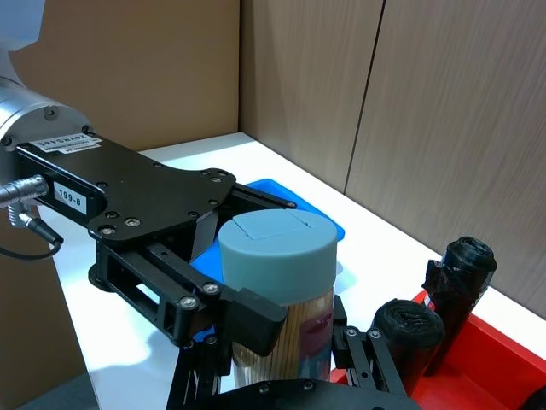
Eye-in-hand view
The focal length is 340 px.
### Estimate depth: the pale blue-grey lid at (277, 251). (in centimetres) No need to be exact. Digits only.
11

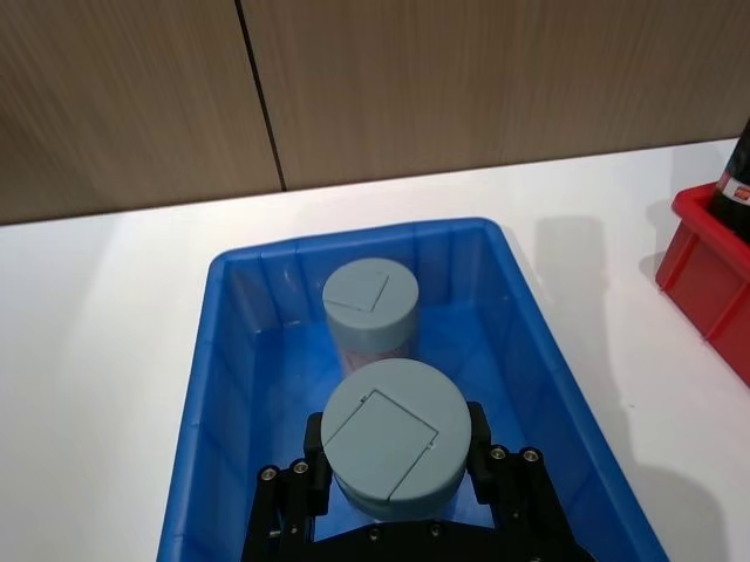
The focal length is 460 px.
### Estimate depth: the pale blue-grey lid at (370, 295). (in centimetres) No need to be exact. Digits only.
22

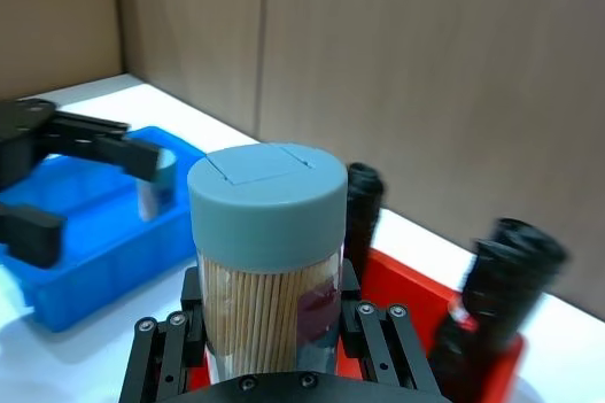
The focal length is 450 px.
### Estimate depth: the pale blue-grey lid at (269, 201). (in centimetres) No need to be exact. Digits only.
11

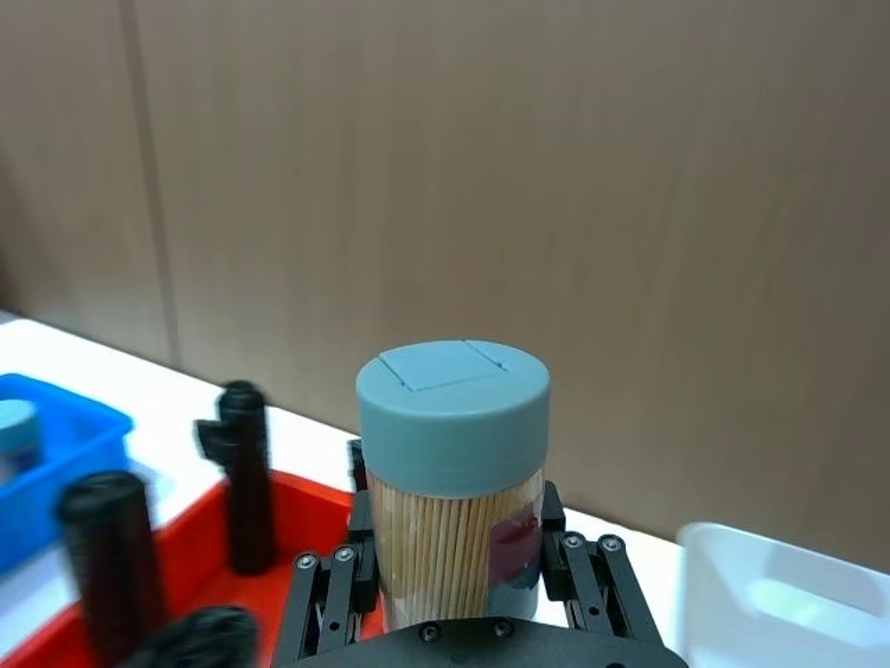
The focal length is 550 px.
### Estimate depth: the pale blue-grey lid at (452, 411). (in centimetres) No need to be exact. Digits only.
11

